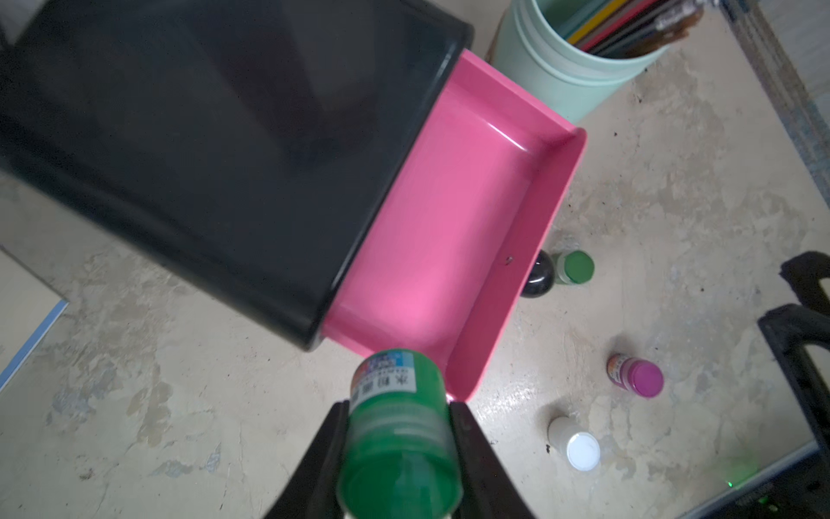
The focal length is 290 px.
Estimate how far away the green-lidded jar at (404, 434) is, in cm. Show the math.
Physical size ≈ 2.7 cm
Edge pixels: (346, 434), (451, 434)
Size in the image = 451 - 346 = 105 px
Distance = focal length * physical size / size in the image = 290 * 2.7 / 105 = 7.5 cm
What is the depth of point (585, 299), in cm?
32.4
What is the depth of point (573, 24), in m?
0.200
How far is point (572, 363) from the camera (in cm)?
31.6
